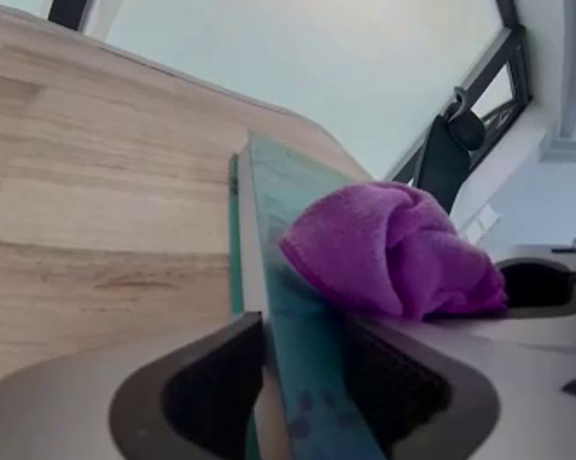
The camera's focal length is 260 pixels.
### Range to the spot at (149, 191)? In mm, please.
It's roughly 154 millimeters from the lens.

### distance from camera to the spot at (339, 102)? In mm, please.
Somewhere near 954 millimeters.

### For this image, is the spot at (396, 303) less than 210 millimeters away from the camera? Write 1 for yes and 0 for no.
1

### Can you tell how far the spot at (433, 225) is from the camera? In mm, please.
Roughly 98 millimeters from the viewpoint.

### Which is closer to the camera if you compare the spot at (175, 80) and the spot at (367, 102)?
Should be the spot at (175, 80).

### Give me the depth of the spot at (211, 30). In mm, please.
Estimated at 579 millimeters.

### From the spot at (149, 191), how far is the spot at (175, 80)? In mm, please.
235 millimeters

